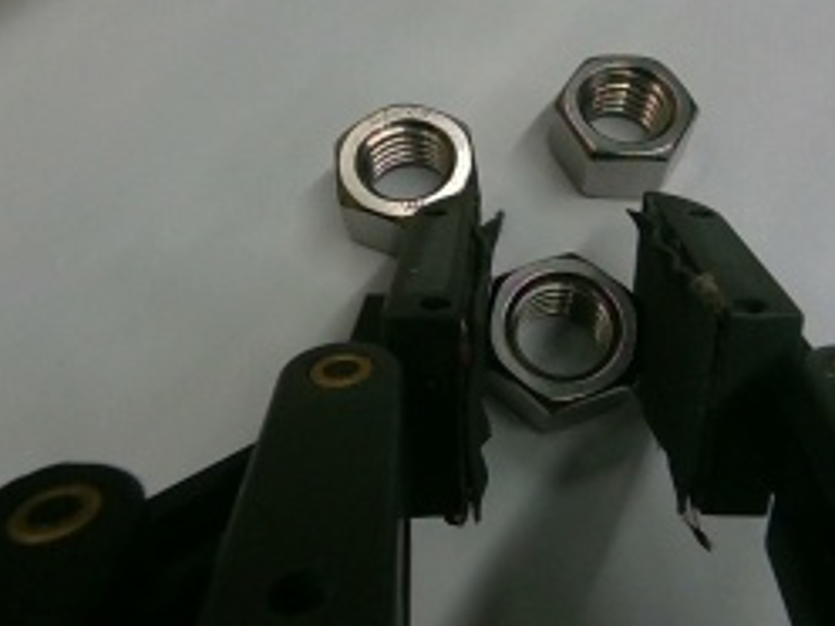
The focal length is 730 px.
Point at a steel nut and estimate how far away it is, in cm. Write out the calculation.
Position in the image: (553, 291)
Edges: (562, 257), (562, 425)
Size in pixels = 425 − 257 = 168 px
Real size ≈ 2.2 cm
Distance from the camera = focal length × real size ÷ size in pixels = 730 × 2.2 ÷ 168 = 9.6 cm
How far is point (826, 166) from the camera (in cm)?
12.2
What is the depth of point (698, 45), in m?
0.13
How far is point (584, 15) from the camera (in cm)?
13.7
